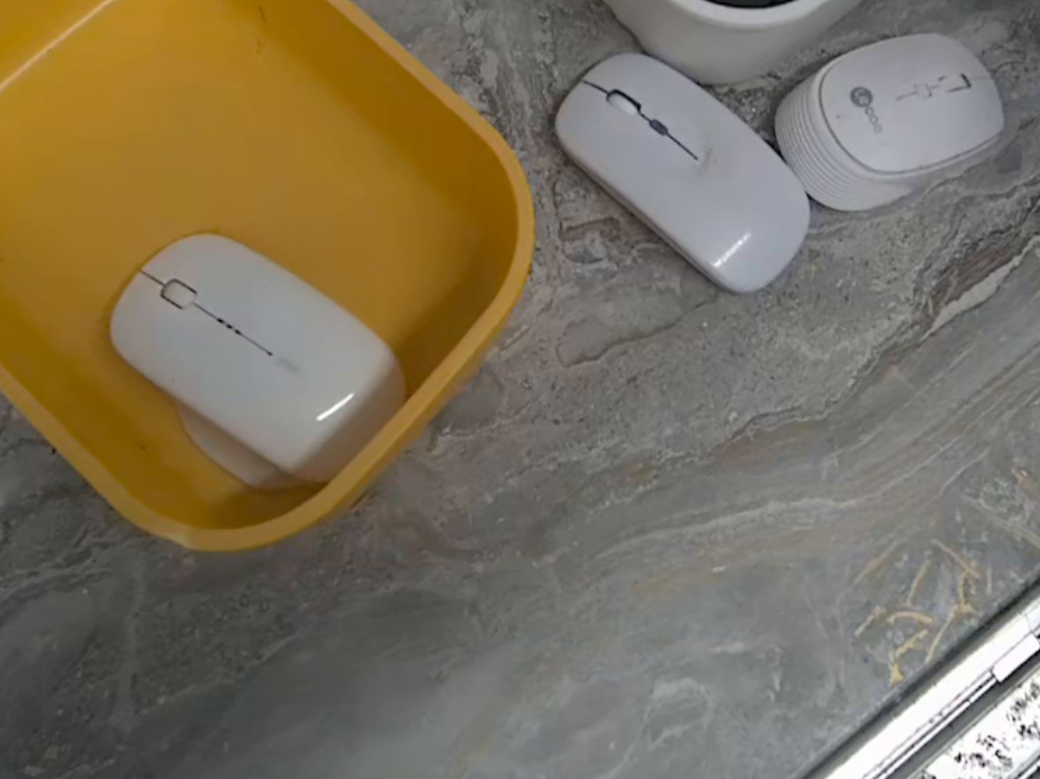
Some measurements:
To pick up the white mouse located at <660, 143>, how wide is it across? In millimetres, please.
55 millimetres
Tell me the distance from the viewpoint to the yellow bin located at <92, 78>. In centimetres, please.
38.6 centimetres
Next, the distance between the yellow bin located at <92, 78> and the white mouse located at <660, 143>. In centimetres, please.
23.5 centimetres
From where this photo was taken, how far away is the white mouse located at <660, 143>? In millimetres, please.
372 millimetres
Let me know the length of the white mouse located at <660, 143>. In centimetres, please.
11.0 centimetres
